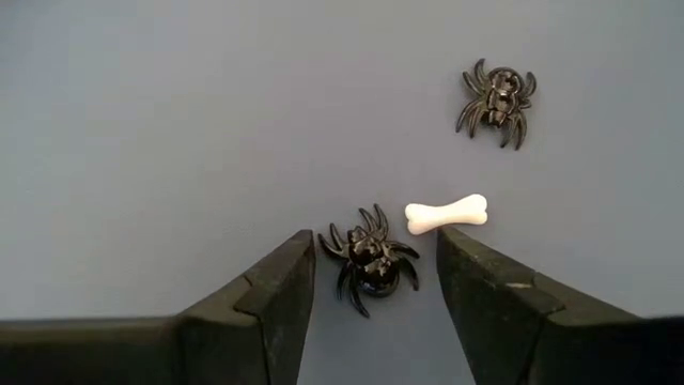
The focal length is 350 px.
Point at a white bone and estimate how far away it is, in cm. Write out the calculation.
Pixel: (446, 214)
Opposite edges: (408, 220), (487, 208)
Span in the image = sqrt((487 - 408)**2 + (220 - 208)**2) = 80 px
True span ~ 2.5 cm
Depth = focal length * true span / span in the image = 350 * 2.5 / 80 = 10.9 cm
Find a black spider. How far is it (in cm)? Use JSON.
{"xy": [368, 260], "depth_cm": 10.6}
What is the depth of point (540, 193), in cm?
11.1
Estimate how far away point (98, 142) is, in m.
0.12
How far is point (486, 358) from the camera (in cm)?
7.8
